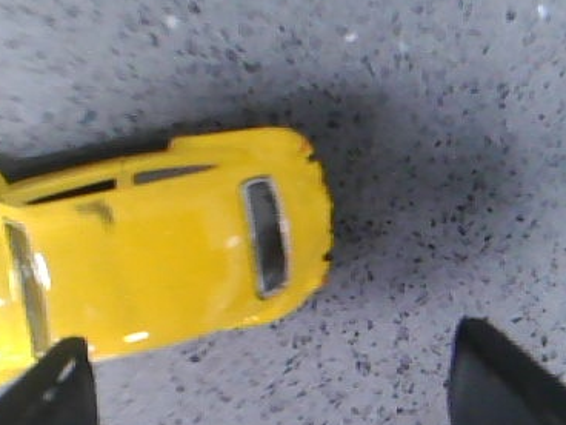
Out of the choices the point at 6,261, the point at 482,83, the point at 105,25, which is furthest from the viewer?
the point at 482,83

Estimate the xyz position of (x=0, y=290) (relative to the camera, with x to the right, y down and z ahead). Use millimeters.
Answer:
(-56, 15, 150)

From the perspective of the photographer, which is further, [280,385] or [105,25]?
[280,385]

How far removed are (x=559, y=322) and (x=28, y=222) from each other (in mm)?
146

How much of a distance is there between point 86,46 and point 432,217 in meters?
0.099

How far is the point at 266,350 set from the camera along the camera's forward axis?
0.198 m

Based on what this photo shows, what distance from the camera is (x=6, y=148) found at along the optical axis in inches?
6.99

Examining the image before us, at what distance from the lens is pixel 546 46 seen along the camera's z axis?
0.202m

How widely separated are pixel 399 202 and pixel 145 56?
75 millimetres

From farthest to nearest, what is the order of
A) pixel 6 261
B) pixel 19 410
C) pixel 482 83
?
pixel 482 83
pixel 6 261
pixel 19 410

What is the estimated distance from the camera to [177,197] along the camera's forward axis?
0.504 feet

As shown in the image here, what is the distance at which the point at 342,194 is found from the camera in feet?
0.644

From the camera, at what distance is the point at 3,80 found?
175 mm

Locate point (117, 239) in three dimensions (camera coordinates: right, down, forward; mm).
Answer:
(-33, 5, 150)

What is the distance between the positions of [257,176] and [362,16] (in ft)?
0.188

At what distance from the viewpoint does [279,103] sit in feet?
0.621

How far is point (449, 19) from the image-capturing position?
0.195 m

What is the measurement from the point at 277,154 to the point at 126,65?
45 millimetres

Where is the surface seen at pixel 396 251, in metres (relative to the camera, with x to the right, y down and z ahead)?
(0.030, 0.010, 0.202)

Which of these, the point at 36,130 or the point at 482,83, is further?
the point at 482,83

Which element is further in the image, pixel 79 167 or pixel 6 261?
pixel 79 167

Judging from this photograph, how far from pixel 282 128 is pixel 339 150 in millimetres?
26

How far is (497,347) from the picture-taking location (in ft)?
0.345
